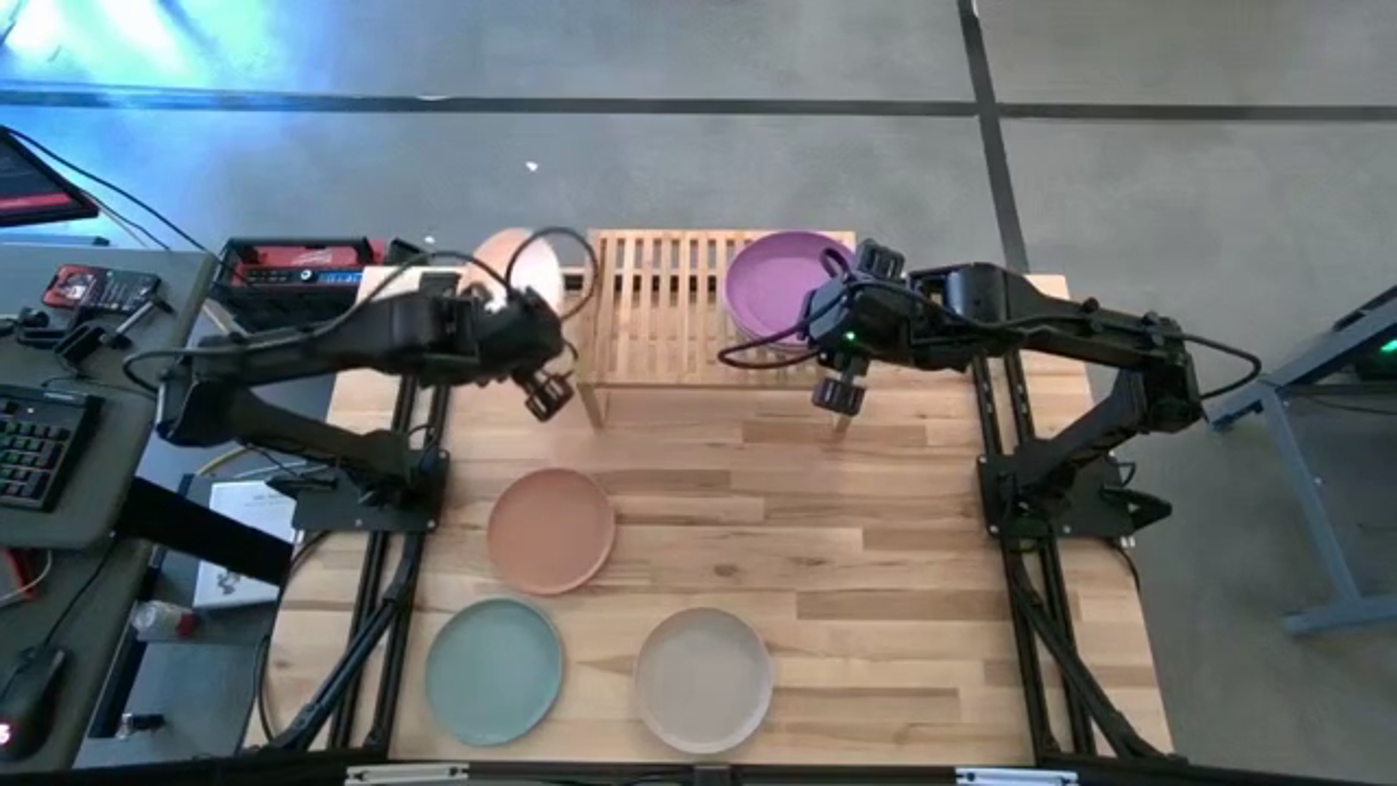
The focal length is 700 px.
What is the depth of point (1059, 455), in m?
0.852
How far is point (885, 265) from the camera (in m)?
0.732
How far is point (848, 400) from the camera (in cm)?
74.3
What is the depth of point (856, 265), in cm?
72.8
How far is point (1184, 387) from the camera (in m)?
0.632
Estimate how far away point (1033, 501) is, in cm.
91.9
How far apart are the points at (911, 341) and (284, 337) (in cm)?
57.8
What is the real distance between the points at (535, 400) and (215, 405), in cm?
31.3
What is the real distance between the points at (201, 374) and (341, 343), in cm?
12.6
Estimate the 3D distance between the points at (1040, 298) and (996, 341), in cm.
6.4
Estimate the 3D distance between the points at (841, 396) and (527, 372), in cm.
36.6
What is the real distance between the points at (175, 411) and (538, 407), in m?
0.352
